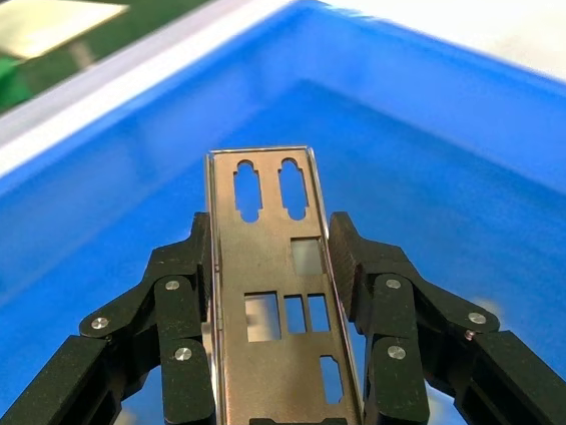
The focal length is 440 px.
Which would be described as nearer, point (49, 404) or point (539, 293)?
point (49, 404)

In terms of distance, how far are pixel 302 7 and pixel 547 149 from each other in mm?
213

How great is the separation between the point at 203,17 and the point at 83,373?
52.8 cm

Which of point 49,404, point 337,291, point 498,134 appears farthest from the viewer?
point 498,134

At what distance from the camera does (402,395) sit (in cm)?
8.8

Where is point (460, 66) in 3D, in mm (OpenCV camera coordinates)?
(123, -102, 318)

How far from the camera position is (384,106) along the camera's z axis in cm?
37.6

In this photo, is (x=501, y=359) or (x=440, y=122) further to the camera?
(x=440, y=122)

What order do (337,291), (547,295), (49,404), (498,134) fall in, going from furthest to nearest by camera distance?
(498,134) → (547,295) → (337,291) → (49,404)

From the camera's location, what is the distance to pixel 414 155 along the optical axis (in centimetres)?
35.6

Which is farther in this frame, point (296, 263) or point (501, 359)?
point (296, 263)

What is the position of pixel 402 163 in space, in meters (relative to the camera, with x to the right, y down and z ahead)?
(0.091, -0.038, 0.349)

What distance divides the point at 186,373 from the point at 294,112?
319 mm

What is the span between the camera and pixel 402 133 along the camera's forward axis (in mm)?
371

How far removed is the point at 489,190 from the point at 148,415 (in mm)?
278

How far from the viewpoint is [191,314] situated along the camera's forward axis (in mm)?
106

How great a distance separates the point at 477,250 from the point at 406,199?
0.058m

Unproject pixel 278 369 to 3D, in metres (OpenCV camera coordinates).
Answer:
(-0.001, 0.049, 0.136)

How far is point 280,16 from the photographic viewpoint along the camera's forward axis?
36.0 cm

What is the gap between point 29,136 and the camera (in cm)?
38.8

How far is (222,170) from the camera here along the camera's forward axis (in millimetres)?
179

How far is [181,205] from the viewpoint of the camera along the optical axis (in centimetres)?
31.8

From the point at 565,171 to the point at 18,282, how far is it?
38.0 cm
